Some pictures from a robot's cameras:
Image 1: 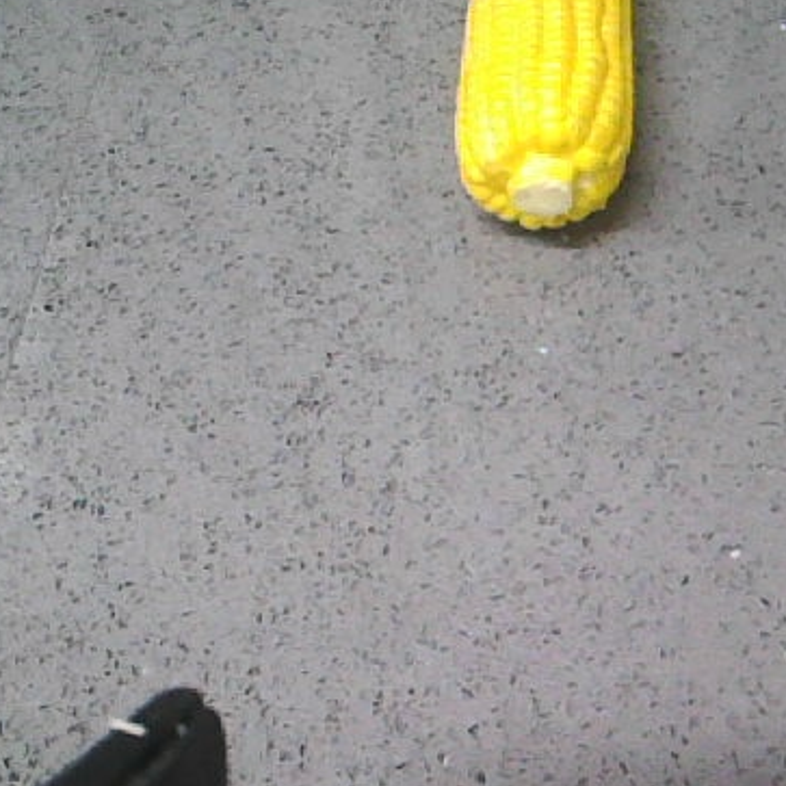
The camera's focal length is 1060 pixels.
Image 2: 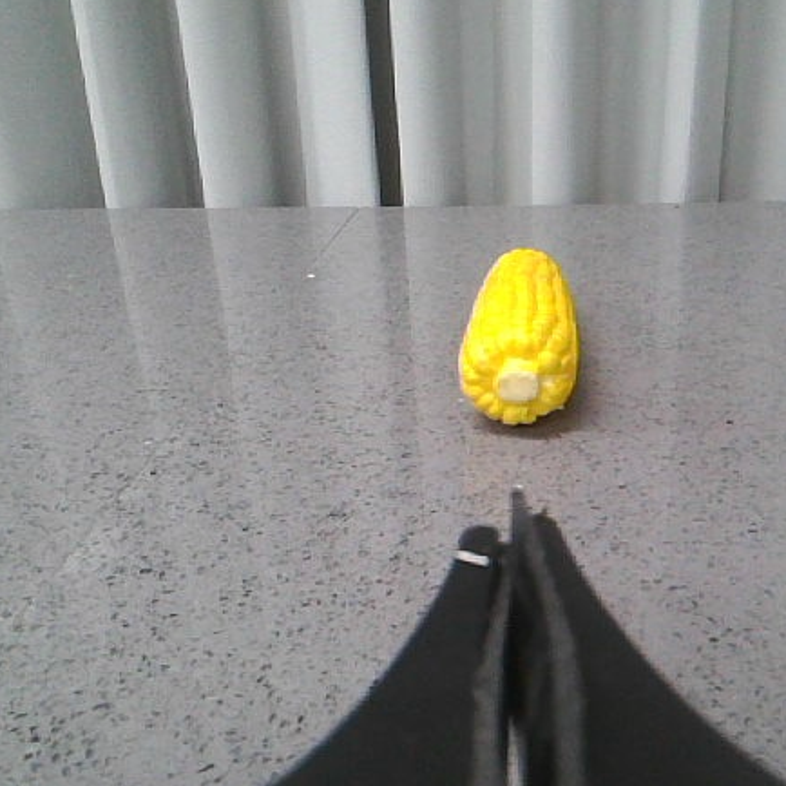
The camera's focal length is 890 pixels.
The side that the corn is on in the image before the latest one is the right.
